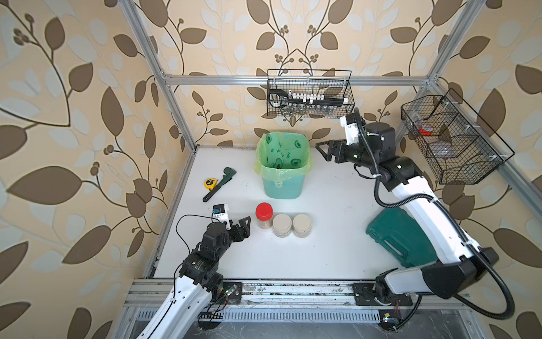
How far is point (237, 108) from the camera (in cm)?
106.1
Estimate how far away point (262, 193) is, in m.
1.019
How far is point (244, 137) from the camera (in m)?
1.218
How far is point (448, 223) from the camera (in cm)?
42.8
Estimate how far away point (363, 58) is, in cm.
87.3
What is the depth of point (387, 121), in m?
1.105
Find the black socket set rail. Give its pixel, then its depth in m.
(277, 97), 0.863 m
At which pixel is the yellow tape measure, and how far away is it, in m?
(210, 183), 1.041 m
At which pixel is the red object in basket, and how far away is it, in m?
(423, 132), 0.824 m
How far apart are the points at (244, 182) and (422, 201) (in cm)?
79.4
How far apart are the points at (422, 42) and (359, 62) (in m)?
0.238
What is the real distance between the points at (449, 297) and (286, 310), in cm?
49.3
